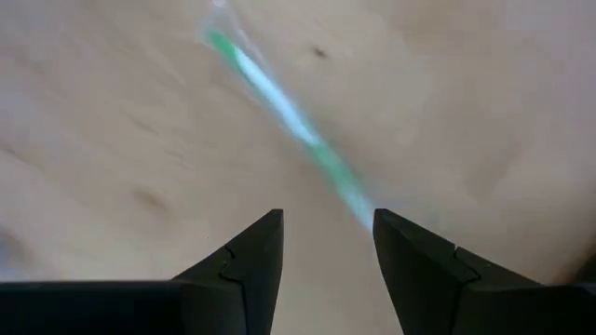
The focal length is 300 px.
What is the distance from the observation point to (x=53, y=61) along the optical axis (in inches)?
7.17

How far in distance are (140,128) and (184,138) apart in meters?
0.029

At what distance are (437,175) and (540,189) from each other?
0.196 ft

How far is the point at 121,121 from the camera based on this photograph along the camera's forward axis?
0.184 metres

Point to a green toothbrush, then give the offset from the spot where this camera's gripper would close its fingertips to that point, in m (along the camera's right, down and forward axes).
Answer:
(290,117), offset (-0.016, -0.049, 0.068)

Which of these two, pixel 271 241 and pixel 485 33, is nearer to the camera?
pixel 271 241

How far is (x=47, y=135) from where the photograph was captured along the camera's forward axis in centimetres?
18.8

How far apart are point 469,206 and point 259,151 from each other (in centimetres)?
12.9

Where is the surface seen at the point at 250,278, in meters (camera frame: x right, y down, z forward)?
(-0.010, 0.023, 0.062)

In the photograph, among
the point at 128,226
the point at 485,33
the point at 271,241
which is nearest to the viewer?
the point at 271,241

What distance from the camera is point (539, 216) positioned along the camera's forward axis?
0.174 meters

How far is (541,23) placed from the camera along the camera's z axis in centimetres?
16.2

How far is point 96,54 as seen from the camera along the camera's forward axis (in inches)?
7.08

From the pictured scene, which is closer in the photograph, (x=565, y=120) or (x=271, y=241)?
(x=271, y=241)

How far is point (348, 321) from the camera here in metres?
0.190

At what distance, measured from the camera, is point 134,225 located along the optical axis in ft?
0.628

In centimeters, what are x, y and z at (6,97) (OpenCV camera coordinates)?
(-18.3, -4.5, 18.6)

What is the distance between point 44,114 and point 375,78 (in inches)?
8.06
